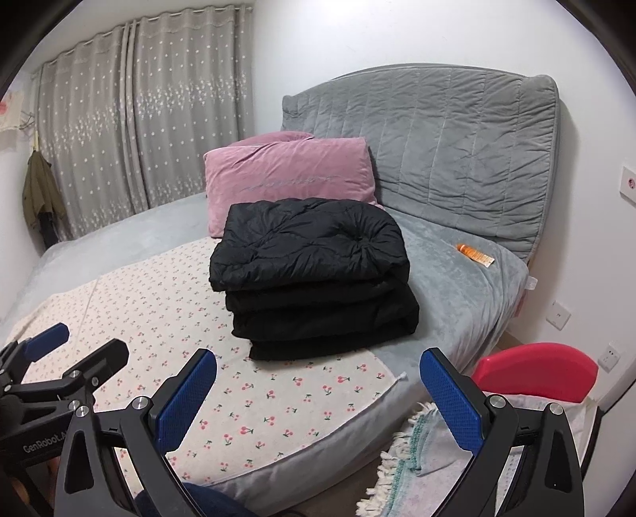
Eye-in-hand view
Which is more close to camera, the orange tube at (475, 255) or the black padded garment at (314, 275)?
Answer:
the black padded garment
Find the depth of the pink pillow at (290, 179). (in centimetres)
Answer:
76.4 centimetres
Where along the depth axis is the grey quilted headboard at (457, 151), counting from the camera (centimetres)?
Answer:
63.9 centimetres
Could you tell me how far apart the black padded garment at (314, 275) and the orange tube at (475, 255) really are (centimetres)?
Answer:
53.6 centimetres
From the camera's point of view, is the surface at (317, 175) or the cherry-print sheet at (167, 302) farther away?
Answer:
the surface at (317, 175)
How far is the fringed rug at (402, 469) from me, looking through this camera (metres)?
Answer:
0.291 metres
